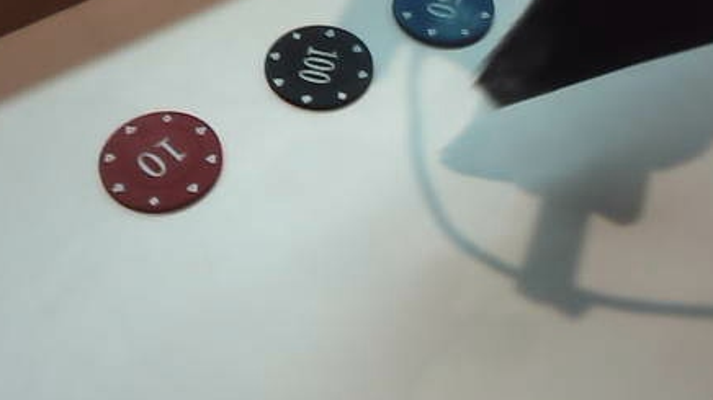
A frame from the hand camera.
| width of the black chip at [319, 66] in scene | 0.038 m. |
